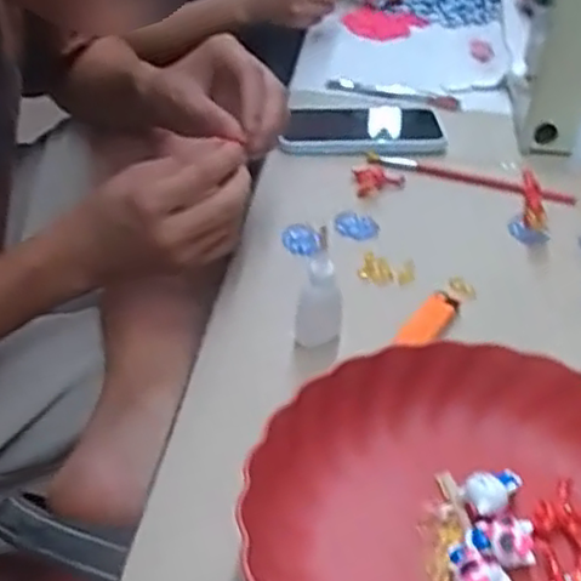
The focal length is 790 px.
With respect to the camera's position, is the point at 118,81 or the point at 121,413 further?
the point at 118,81

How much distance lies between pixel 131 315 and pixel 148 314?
0.013 m

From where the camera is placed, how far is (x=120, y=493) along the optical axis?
50.5cm

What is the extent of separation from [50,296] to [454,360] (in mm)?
297

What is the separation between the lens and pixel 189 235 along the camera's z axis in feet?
1.819

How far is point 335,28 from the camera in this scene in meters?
1.027

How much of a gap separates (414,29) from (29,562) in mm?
927

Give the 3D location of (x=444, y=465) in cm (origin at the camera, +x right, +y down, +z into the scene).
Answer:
(9.2, 10.5, 46.8)

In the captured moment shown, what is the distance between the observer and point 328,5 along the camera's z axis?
3.176ft

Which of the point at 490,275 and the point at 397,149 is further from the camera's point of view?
the point at 397,149

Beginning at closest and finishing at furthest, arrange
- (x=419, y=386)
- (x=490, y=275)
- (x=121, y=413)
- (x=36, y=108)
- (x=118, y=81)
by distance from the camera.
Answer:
(x=419, y=386) < (x=121, y=413) < (x=490, y=275) < (x=118, y=81) < (x=36, y=108)

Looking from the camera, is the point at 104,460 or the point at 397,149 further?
the point at 397,149

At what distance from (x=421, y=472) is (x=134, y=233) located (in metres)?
0.249

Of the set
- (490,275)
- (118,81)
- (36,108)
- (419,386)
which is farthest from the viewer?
(36,108)

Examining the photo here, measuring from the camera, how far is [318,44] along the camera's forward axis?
1014 millimetres

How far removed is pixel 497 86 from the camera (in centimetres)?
88.1

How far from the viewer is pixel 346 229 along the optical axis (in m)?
0.665

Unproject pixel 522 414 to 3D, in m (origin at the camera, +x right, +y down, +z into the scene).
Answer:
(0.142, 0.076, 0.477)

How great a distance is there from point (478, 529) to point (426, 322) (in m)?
0.183

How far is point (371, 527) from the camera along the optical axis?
42.8 centimetres

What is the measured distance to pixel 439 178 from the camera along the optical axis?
72.7 centimetres

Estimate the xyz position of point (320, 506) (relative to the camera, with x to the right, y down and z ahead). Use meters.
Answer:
(0.016, 0.117, 0.423)

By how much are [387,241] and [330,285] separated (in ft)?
0.504
